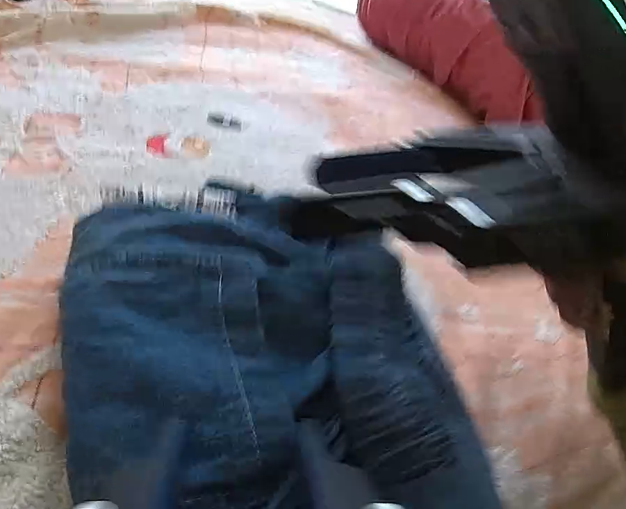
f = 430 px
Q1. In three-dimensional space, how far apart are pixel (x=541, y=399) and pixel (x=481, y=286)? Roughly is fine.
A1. They're about 11 centimeters apart.

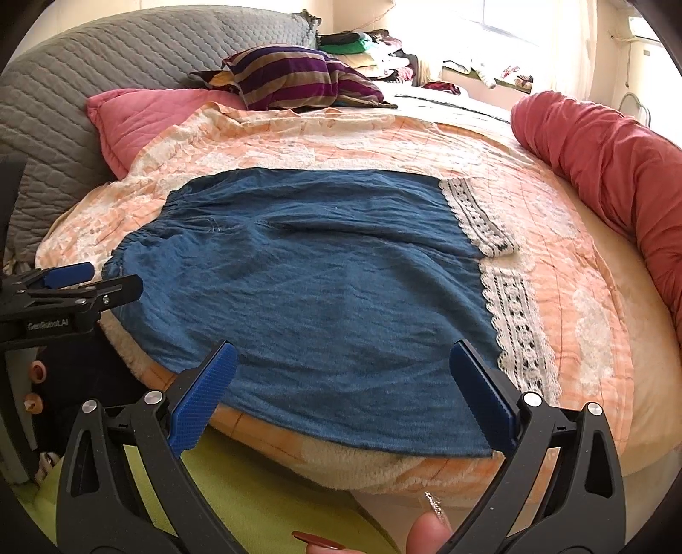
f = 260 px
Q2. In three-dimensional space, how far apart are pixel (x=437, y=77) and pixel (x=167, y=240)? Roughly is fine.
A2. They're about 280 centimeters apart.

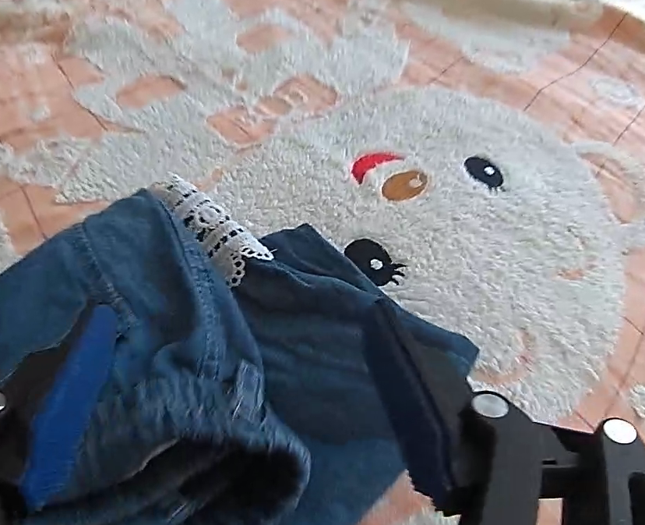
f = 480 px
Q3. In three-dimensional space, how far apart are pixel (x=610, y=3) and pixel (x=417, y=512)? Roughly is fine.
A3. They're about 58 centimeters apart.

